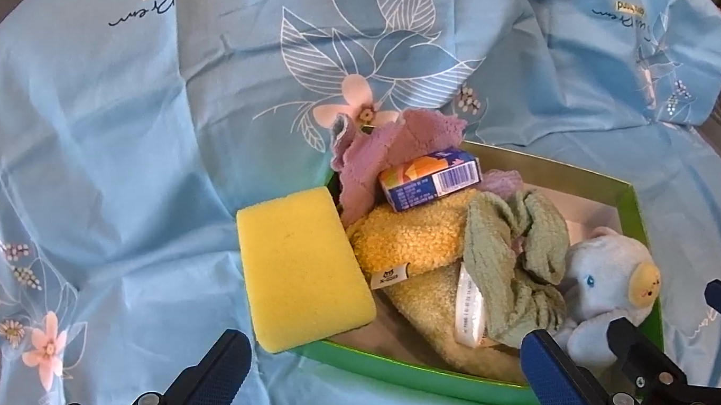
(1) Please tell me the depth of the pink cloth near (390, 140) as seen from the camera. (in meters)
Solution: 0.23 meters
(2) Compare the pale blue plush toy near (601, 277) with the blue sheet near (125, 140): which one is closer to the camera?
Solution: The pale blue plush toy
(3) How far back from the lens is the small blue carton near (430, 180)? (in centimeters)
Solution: 23 centimeters
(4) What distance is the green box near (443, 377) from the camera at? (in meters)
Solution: 0.17 meters
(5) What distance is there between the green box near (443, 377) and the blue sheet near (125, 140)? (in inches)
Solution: 12 inches
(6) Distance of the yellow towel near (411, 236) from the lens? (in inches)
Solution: 7 inches
